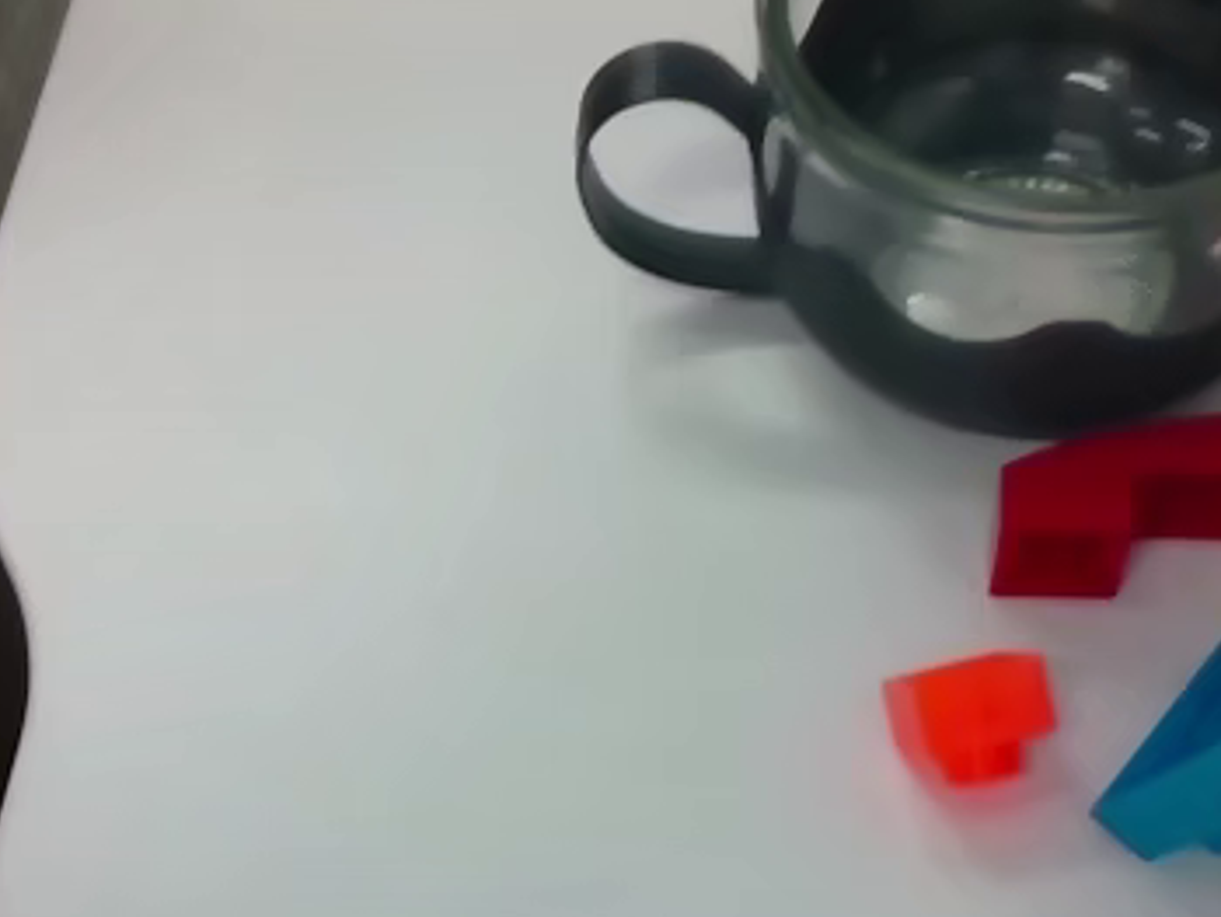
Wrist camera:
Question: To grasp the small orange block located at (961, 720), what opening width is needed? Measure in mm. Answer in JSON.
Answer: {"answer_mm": 18}

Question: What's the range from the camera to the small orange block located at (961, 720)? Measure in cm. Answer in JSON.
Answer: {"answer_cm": 24.4}

